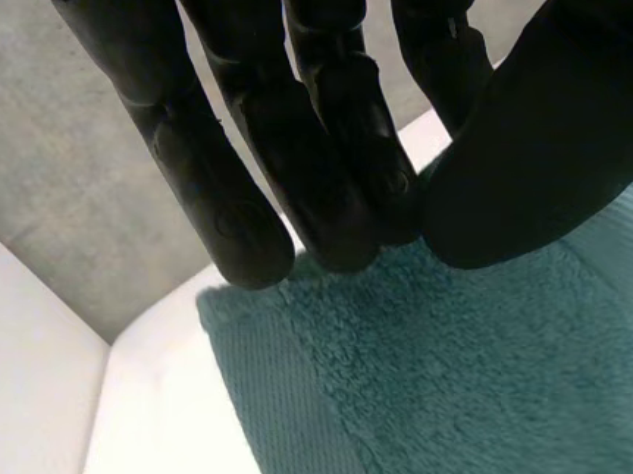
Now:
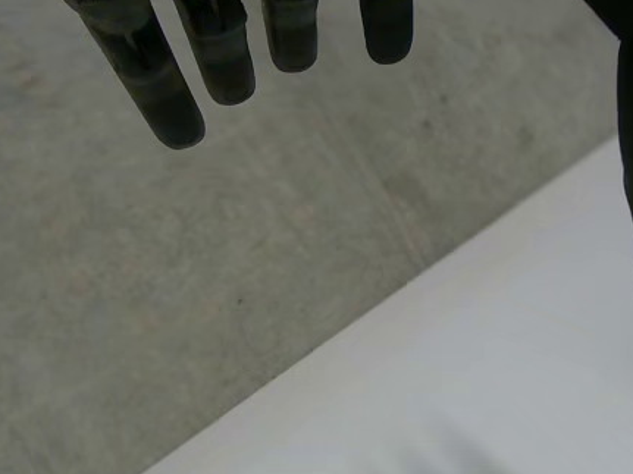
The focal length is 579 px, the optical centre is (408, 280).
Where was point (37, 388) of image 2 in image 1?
[115, 161]
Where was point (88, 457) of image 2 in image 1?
[170, 237]
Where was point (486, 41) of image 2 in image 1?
out of view
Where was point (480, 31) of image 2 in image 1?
out of view
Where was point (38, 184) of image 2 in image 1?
out of view
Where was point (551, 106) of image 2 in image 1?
out of view
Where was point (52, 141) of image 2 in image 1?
out of view
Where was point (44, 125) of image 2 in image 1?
out of view
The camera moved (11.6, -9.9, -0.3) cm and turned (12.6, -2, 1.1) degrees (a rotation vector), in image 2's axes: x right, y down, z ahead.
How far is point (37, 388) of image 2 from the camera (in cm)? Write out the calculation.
Same point in image 1: (115, 161)
Lens distortion: small
Corrected for the turn = (115, 161) rotated by (-12.6, 2, -1.1) degrees = (144, 296)
Disparity in x = 144 - 37 = 107 px
Pixels from centre = 144 - 408 = -264 px
Depth = (focal length × move right - pixels from centre × move ahead) / disparity = (579 × 11.6 - (-264) × (-0.3)) / 107 = (6716.4 - 79.2) / 107 = 6637.2 / 107 = 62.0 cm
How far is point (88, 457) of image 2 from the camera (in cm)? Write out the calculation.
Same point in image 1: (170, 237)
Lens distortion: small
Corrected for the turn = (170, 237) rotated by (-12.6, 2, -1.1) degrees = (192, 369)
Disparity in x = 192 - 88 = 104 px
Pixels from centre = 192 - 408 = -216 px
Depth = (focal length × move right - pixels from centre × move ahead) / disparity = (579 × 11.6 - (-216) × (-0.3)) / 104 = (6716.4 - 64.8) / 104 = 6651.6 / 104 = 64.0 cm
